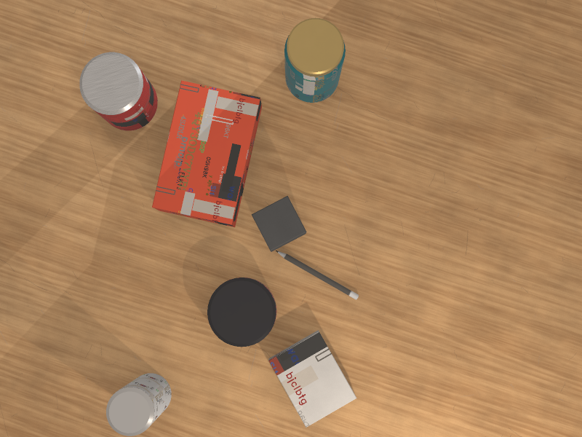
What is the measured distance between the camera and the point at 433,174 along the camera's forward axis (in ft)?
3.36

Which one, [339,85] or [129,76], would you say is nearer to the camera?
[129,76]

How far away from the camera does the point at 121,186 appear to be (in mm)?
1023

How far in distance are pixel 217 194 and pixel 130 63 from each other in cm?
18.5

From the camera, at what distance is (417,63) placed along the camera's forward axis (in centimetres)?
103.5

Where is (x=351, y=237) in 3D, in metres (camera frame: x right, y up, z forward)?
(0.077, -0.024, 1.019)

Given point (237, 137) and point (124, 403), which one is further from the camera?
point (237, 137)

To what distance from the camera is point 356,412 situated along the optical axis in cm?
100.3

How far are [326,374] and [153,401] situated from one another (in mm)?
218

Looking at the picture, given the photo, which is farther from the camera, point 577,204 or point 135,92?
point 577,204

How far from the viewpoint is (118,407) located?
87.2 cm

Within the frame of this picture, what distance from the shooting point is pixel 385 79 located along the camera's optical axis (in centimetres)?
103.3

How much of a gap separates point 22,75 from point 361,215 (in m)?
0.47

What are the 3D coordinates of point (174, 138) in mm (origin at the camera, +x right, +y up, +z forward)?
(-141, 97, 970)

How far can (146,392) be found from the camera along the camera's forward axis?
88.1 cm

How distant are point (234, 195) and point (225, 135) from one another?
0.07 metres

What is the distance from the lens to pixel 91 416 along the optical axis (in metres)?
1.00
